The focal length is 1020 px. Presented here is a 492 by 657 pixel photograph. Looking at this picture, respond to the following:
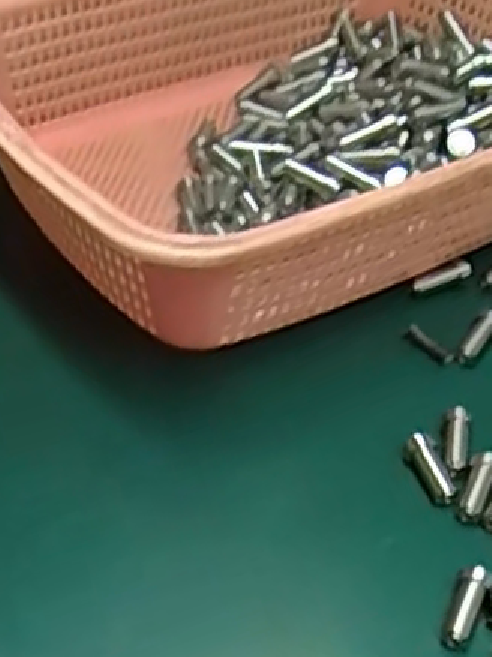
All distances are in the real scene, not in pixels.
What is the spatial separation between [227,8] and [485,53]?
0.435 feet

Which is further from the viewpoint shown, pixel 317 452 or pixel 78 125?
pixel 78 125

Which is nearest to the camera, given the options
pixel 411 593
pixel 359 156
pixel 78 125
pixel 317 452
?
pixel 411 593

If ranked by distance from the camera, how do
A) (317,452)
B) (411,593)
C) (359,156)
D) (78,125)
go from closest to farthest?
(411,593), (317,452), (359,156), (78,125)

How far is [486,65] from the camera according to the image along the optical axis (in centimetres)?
49.8

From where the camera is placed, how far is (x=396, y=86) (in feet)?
1.61

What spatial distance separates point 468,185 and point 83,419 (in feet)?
0.57

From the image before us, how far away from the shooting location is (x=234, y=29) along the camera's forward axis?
21.59 inches

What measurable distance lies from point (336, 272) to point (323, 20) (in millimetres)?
233

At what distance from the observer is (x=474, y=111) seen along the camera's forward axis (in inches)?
18.56

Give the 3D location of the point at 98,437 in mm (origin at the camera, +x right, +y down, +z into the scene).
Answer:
(-56, 41, 382)

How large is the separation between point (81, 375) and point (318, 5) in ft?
0.91

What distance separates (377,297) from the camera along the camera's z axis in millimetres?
433

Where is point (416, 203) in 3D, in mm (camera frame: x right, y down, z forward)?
(64, -46, 387)

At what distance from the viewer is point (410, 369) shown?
40.9 cm

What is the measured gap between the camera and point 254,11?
54.8cm

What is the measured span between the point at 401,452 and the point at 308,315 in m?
0.07

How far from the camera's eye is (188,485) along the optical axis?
14.40 inches

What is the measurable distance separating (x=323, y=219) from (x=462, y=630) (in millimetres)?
144

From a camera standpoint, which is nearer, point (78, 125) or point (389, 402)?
point (389, 402)

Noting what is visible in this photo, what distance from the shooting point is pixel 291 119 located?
1.661ft

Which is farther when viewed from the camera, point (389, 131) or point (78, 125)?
point (78, 125)

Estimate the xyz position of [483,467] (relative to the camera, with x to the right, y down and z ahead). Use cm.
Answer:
(8.4, 4.9, 35.9)
